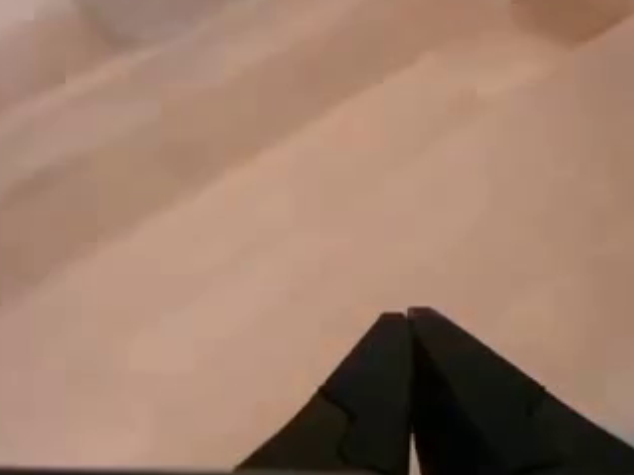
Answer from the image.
Input: What's the as-the-crow-flies distance from pixel (605, 2) to pixel (34, 291)?
(a) 23.6 inches (b) 14.6 inches (c) 9.1 inches
Output: b
Input: distance pixel (285, 410) and pixel (617, 179)
(a) 2.2 inches (b) 4.4 inches (c) 8.6 inches
Output: c
Input: Could you work out the distance between pixel (320, 271) and pixel (354, 452)?
(a) 1.1 inches (b) 5.0 inches (c) 10.4 inches (d) 2.4 inches
Output: c
